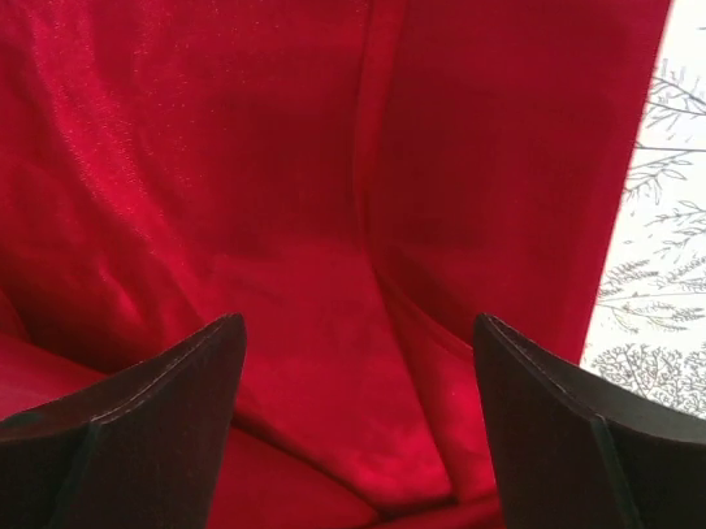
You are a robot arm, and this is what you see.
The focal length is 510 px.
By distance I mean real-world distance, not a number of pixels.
1. What's the length of the vector from point (620, 378) to point (502, 467)? Tell me briefly.
distance from point (620, 378) to point (502, 467) is roughly 4.5 in
2. depth from camera for point (620, 378)
Tell me briefly.
The image puts point (620, 378) at a depth of 8.1 in.
3. Give the depth of point (77, 321) relative to the camera. Tell me briefly.
Point (77, 321) appears at a camera distance of 7.7 in.
4. Tell me how far into the scene point (502, 467) sits, measured from the camera. Tell me briefly.
Along the camera's viewing axis, point (502, 467) is 4.7 in out.
5. Compare the depth of point (420, 69) and point (515, 443); which is closer to the camera? Use a full sentence.
In this photo, of point (420, 69) and point (515, 443), the one closer to the camera is point (515, 443).
